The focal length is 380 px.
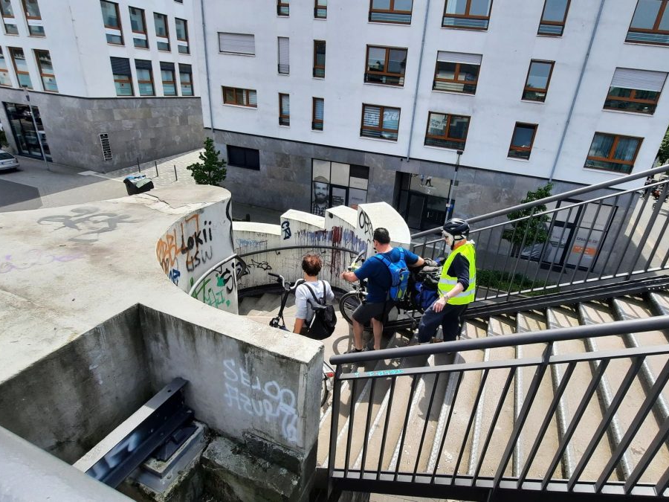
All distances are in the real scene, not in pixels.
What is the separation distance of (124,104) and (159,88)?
2916 mm

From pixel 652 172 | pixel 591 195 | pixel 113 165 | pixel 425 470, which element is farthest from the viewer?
pixel 113 165

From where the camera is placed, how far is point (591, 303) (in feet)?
13.0

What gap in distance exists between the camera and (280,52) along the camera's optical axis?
16190 millimetres

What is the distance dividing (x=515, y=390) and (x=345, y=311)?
3.55 meters

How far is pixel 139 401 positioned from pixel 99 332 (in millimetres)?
815

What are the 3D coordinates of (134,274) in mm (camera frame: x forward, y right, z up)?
(3666, -1817, -210)

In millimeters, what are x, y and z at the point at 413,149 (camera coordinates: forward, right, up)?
(15436, 3335, 4220)

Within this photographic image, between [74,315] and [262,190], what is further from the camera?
[262,190]

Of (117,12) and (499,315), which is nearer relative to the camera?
(499,315)

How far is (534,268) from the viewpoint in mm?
15193

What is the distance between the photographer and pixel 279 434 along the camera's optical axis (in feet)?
9.59

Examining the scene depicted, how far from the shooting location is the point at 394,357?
8.14 ft

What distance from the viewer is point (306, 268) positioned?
4.47 m

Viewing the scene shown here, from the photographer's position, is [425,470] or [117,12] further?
[117,12]

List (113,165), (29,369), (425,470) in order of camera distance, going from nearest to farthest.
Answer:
(29,369) → (425,470) → (113,165)

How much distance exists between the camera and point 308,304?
4491mm

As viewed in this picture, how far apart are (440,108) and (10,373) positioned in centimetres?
1488

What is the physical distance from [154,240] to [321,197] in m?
13.9

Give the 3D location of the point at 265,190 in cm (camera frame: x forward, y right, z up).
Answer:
(1914, -330, 302)

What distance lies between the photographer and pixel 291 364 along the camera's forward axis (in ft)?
8.45

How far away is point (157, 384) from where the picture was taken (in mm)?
3365

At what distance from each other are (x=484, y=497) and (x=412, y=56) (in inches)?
589
